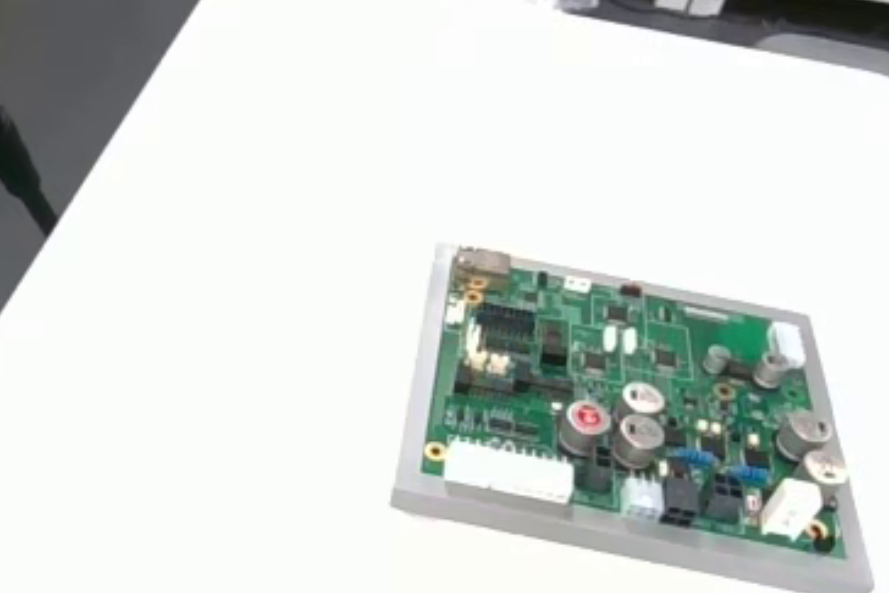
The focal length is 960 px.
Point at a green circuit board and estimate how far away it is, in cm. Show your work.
Pixel: (509, 359)
Endpoints: (439, 358), (831, 442)
Apparent size = sqrt((831 - 439)**2 + (442 - 358)**2) = 401 px
Actual size ~ 17.2 cm
Depth = focal length * actual size / apparent size = 960 * 17.2 / 401 = 41.2 cm
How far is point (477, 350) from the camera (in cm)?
44.5
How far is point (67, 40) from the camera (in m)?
2.110
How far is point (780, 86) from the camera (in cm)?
96.8
